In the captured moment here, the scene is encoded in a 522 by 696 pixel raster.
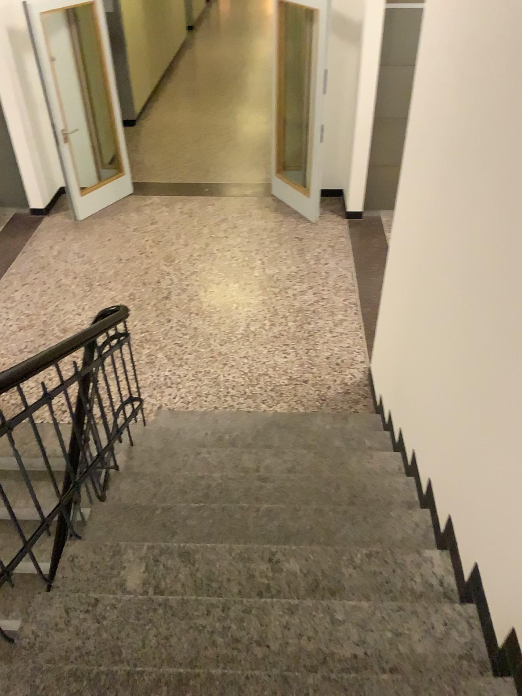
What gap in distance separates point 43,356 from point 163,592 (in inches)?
38.5

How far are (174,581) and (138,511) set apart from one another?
590 mm

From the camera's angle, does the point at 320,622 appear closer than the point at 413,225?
Yes

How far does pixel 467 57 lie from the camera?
2164 millimetres

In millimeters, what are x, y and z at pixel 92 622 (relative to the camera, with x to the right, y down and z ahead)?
(-569, 959, 1972)

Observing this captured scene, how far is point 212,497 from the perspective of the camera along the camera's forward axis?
286 centimetres

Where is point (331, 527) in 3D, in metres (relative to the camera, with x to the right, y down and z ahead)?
(0.32, 0.83, 2.56)

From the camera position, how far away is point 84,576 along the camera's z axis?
87.5 inches

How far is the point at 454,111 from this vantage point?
235 centimetres

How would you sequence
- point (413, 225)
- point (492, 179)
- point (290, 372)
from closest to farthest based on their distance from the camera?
point (492, 179)
point (413, 225)
point (290, 372)

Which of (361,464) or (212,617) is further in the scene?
(361,464)

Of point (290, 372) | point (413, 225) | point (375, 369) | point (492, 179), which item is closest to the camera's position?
point (492, 179)

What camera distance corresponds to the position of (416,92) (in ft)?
9.73

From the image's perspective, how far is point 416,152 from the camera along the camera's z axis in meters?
3.02

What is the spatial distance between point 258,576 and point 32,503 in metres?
0.92

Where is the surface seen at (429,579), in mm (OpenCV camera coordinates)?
(636, 893, 2172)

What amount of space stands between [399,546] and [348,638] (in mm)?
574

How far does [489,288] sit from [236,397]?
265 centimetres

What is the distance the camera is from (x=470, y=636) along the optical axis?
1896 mm

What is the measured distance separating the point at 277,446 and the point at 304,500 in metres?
0.71

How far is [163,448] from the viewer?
11.4ft

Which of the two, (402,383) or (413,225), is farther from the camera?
(402,383)

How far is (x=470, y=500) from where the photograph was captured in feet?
6.70
